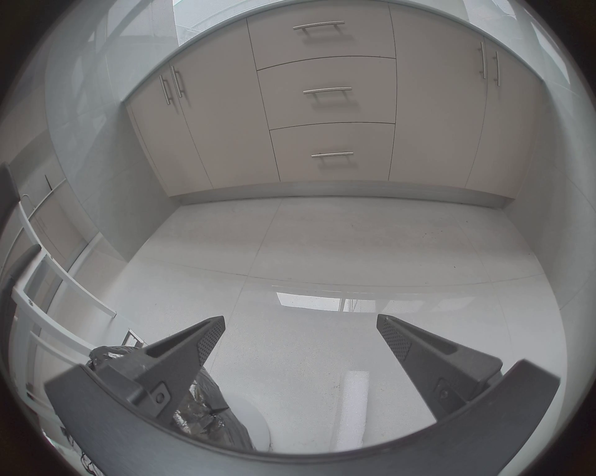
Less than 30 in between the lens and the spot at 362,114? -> Yes.
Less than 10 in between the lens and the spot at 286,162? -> No.
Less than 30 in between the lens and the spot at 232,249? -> Yes.
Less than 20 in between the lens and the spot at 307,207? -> No.
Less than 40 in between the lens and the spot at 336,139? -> Yes.
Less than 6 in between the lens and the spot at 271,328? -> No.
